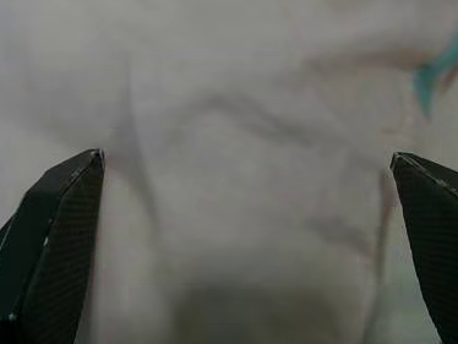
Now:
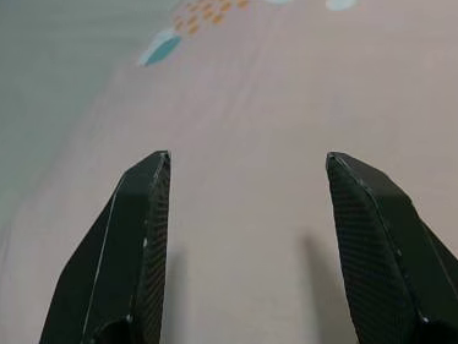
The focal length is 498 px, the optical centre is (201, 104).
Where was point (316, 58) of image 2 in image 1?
out of view
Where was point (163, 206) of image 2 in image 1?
on the gripper
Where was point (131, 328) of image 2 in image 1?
on the gripper
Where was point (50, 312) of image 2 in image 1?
on the gripper
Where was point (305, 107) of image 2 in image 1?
out of view
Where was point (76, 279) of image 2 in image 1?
on the gripper
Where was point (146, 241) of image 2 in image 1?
on the gripper
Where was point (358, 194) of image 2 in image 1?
on the gripper
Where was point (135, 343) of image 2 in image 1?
on the gripper
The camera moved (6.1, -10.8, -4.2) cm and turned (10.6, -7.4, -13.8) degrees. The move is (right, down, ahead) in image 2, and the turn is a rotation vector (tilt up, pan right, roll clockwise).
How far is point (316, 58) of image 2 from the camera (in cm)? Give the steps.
Match in image 1: out of view, so can't triangulate
Estimated depth ≈ 22.6 cm
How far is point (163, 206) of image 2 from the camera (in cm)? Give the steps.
Match in image 1: it moves with the camera, so can't triangulate
Estimated depth ≈ 10.0 cm
